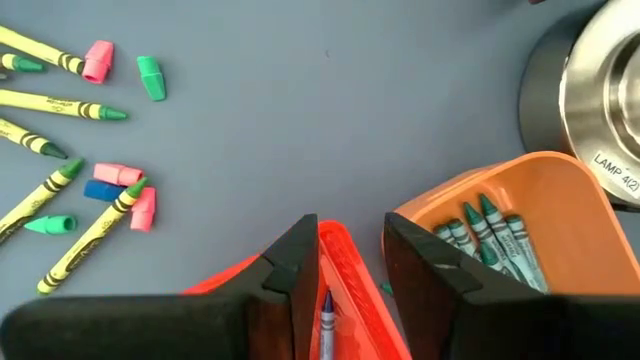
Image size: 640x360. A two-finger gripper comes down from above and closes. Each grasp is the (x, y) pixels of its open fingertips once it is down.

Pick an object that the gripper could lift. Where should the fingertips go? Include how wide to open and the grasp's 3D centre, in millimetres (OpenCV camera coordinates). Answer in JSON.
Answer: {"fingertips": [[128, 85], [182, 71]], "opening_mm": 32, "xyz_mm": [-95, -60, 188]}

